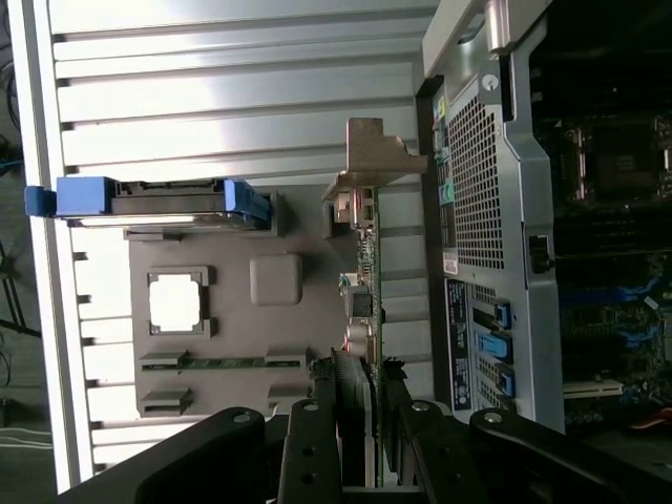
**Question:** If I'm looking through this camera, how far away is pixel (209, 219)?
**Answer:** 23.9 centimetres.

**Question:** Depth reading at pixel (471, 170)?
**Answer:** Roughly 28.0 centimetres from the viewpoint.

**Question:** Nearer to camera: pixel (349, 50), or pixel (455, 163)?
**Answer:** I'd say pixel (455, 163).

